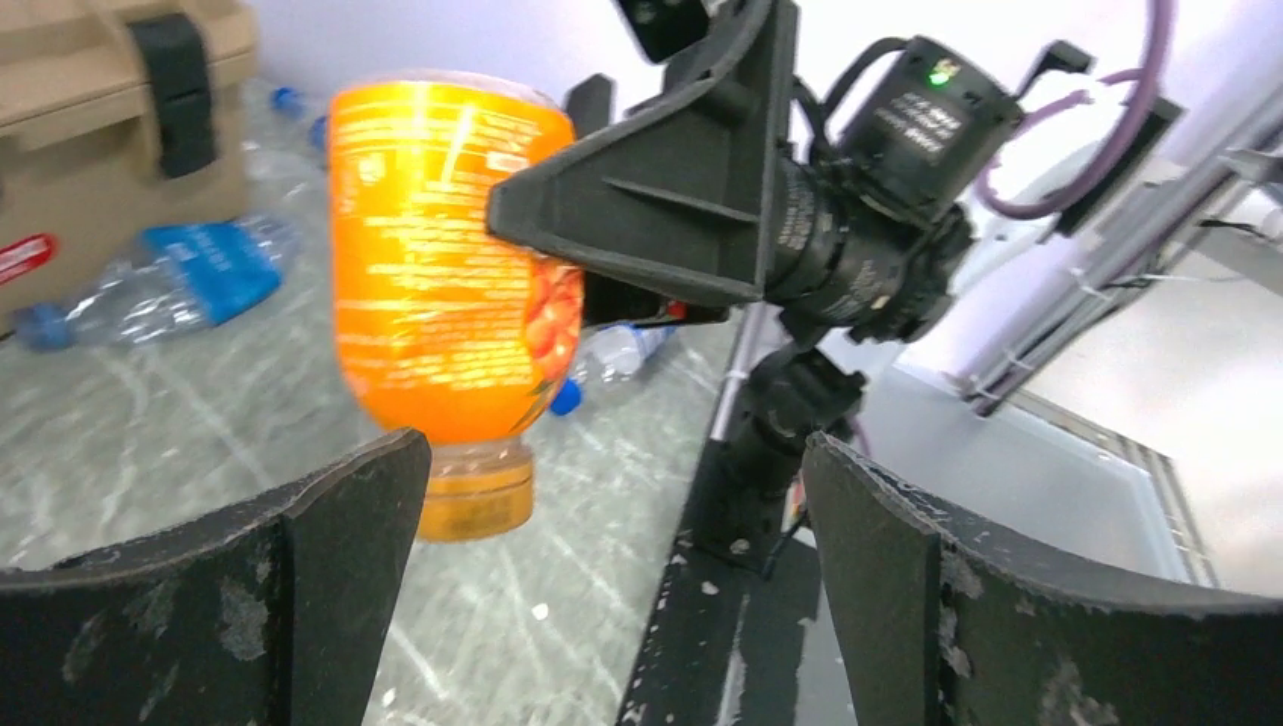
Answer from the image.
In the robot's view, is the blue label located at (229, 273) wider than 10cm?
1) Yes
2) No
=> 2)
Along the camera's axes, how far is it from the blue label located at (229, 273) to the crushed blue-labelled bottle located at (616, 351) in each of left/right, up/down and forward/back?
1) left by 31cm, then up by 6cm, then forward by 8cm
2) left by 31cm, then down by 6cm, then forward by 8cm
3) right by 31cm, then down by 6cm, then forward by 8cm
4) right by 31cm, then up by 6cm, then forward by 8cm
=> 3)
